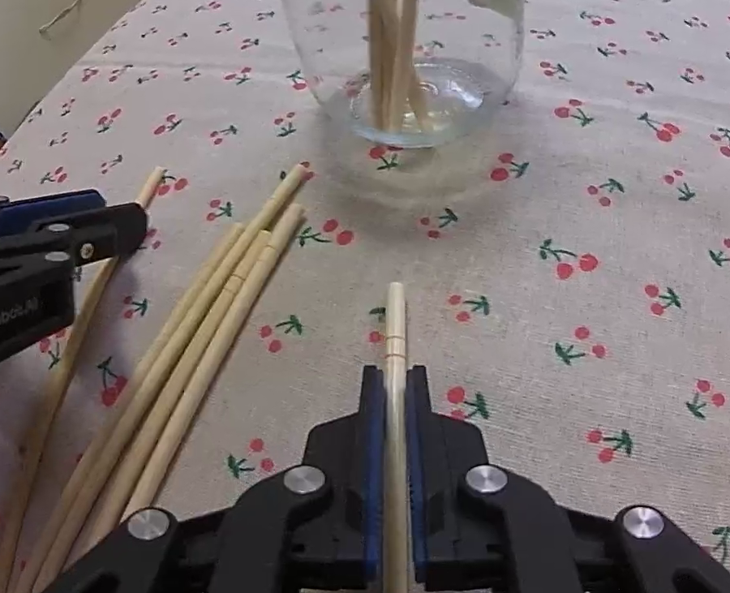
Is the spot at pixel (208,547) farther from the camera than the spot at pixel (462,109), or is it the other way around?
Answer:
The spot at pixel (462,109).
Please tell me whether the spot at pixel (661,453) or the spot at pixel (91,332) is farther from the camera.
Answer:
The spot at pixel (91,332).
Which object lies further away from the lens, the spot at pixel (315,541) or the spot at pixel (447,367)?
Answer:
The spot at pixel (447,367).
